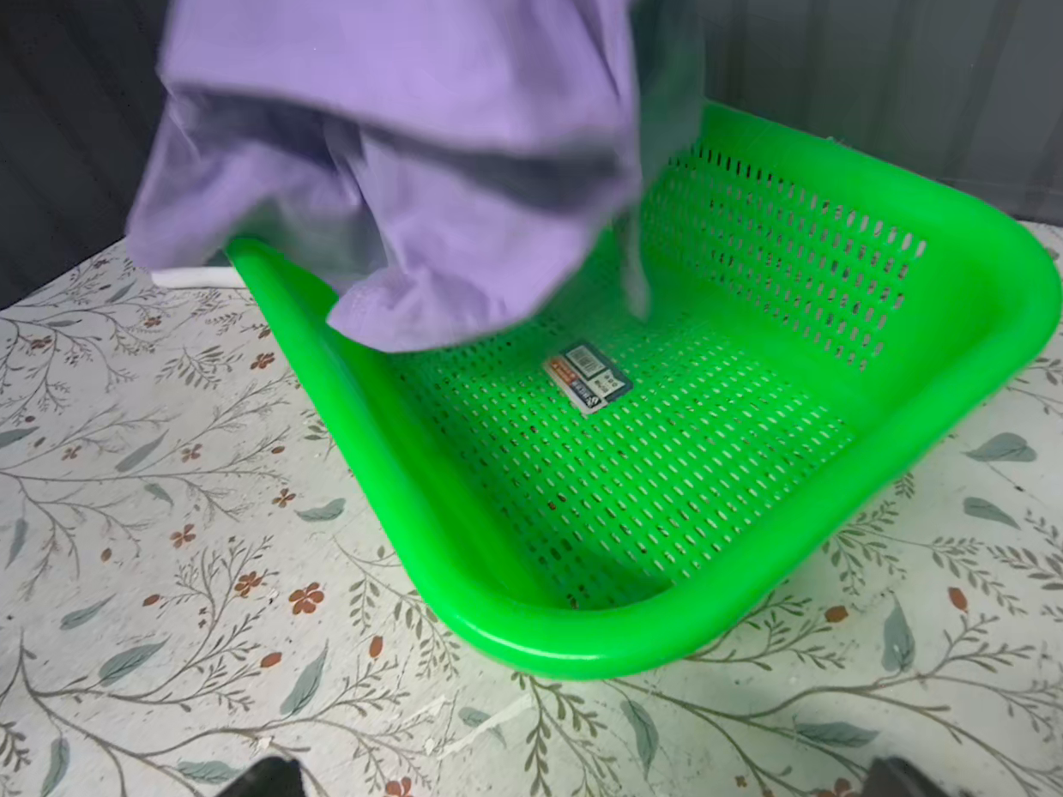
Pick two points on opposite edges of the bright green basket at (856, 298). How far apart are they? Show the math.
Physical span: about 25.5 cm
Edges: (357, 478), (1058, 280)
Apparent span = sqrt((1058 - 357)^2 + (478 - 280)^2) = 728 px
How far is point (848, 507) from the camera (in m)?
0.16
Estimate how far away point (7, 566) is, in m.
0.32
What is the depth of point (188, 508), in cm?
32.8
